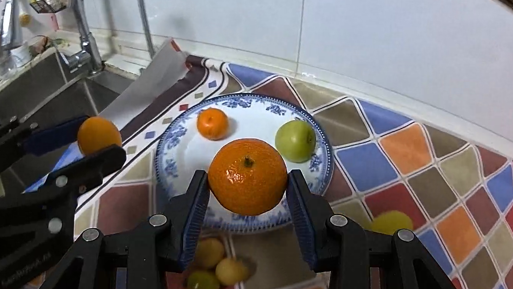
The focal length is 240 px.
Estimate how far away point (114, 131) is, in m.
0.136
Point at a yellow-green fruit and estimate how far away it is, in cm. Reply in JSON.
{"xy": [230, 270], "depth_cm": 16.5}
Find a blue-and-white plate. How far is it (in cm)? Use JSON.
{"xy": [255, 116], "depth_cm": 34.3}
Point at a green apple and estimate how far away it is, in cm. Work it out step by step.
Location: (296, 138)
Edge pixels: (295, 119), (295, 162)
Apparent span = 162 - 119 = 43 px
Real span ~ 4.9 cm
Depth = focal length * real span / apparent span = 240 * 4.9 / 43 = 27.3 cm
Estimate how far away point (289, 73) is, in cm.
36.3
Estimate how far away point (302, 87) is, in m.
0.342
